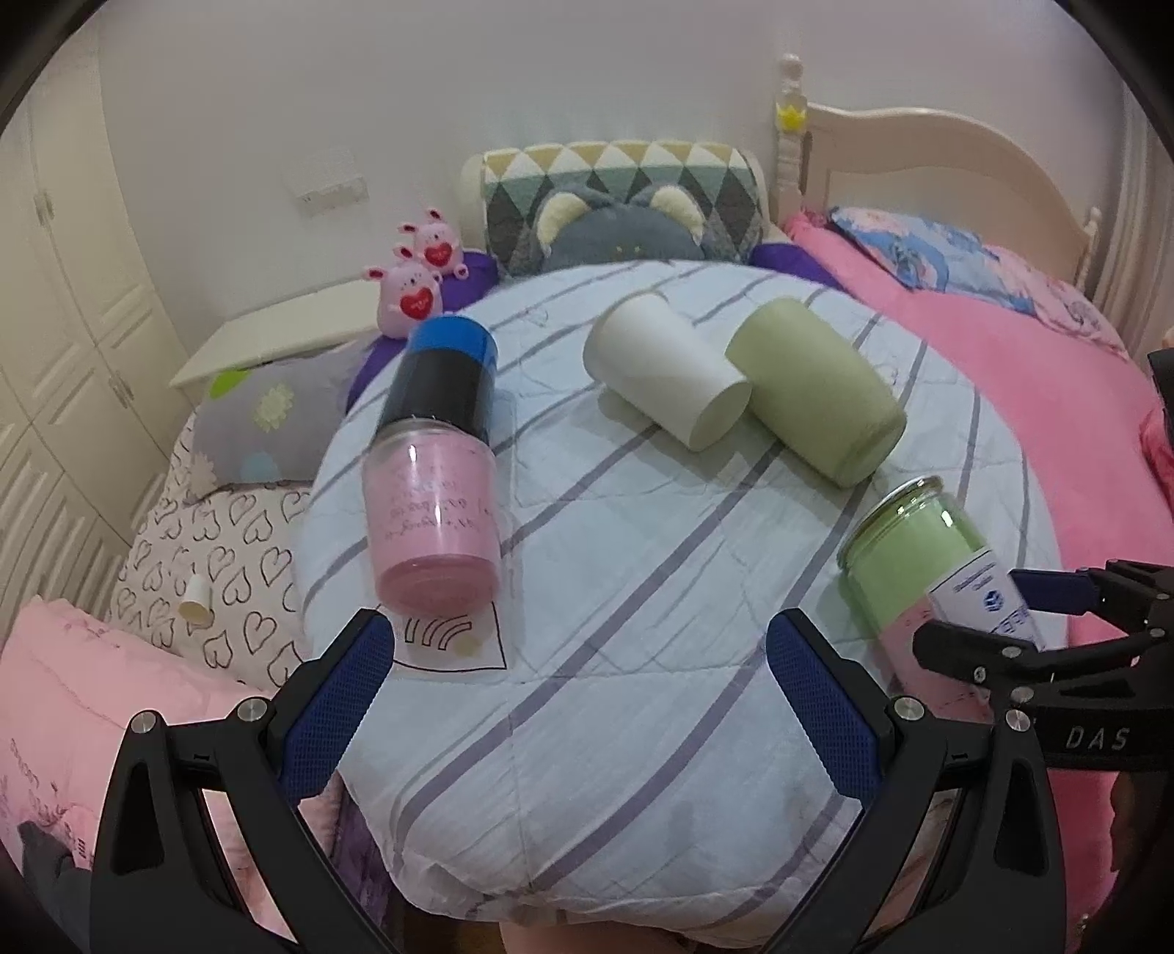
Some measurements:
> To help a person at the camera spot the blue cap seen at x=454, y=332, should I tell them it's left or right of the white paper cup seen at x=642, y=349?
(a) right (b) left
(b) left
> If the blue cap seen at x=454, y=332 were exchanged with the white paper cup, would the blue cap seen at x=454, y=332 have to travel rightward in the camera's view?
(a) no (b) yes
(b) yes
